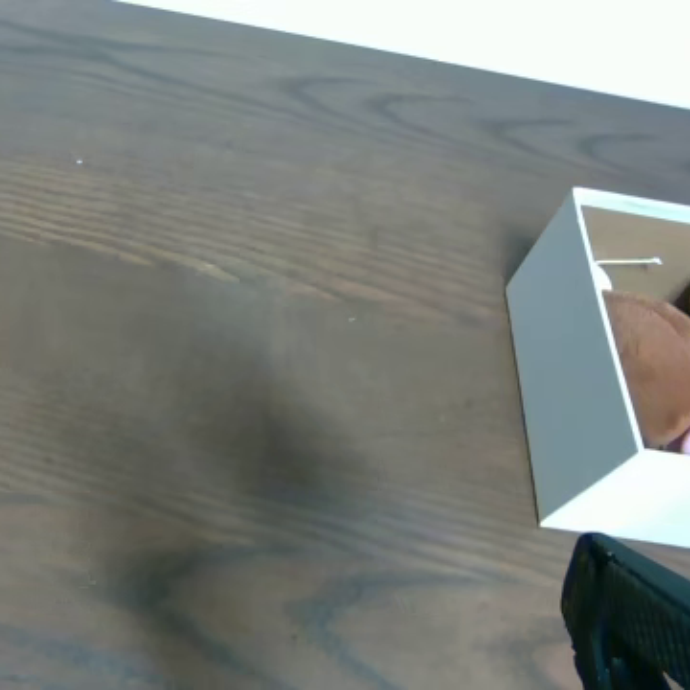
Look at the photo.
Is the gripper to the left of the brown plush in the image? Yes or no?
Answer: Yes.
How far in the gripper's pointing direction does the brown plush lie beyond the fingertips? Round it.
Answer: 0.23 m.
